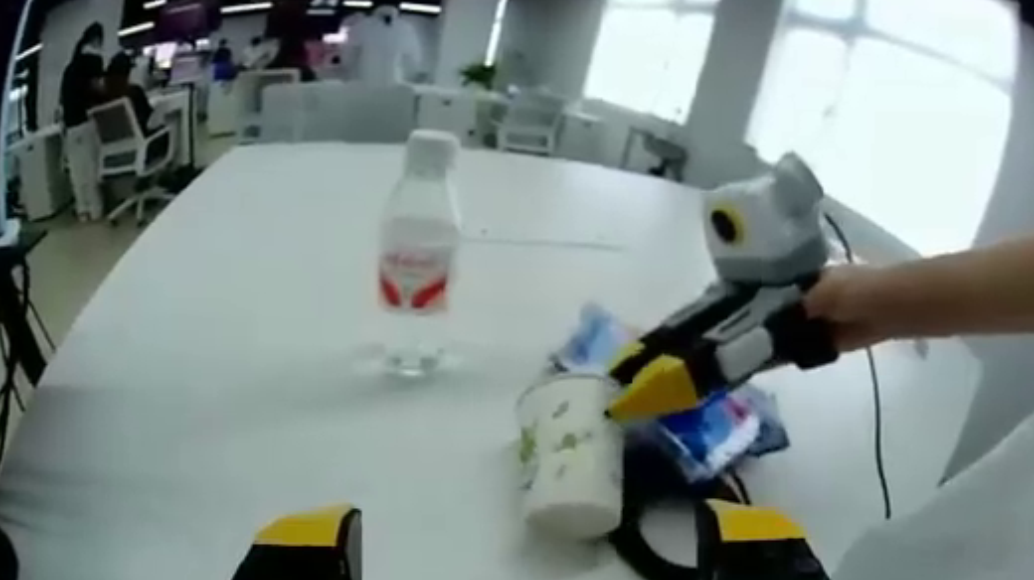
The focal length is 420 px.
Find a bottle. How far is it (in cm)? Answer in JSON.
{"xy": [422, 219], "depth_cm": 24.8}
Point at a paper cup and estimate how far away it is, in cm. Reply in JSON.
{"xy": [573, 447], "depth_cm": 21.5}
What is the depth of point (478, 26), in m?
4.483
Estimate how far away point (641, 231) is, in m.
0.743
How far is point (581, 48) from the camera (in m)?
4.007
